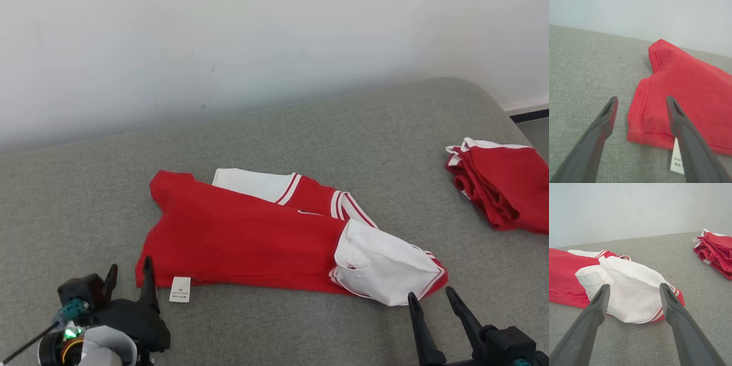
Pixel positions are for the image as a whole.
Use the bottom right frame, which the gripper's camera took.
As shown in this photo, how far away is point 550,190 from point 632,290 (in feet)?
1.973

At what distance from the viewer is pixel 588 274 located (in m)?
0.160

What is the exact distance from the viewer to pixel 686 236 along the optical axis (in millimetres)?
442

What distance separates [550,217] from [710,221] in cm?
74.6

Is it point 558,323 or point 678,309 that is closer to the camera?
point 678,309

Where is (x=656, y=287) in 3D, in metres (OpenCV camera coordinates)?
(0.022, 0.017, 0.167)

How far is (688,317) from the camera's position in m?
0.074

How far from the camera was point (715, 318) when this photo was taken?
186 millimetres

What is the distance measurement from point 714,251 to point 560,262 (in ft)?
1.030

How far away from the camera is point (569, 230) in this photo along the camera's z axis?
592 mm

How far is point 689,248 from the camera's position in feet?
1.164

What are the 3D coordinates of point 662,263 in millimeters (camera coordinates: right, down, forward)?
(52, -26, 297)

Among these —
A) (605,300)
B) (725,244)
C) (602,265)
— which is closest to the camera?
(605,300)

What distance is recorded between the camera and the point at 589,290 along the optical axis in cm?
16.9

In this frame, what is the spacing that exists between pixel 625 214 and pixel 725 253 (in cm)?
46.3

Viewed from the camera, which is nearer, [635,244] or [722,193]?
[635,244]

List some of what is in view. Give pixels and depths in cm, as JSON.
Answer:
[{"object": "white sleeve", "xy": [631, 292], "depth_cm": 18.0}]

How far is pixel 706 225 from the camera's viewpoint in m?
0.629
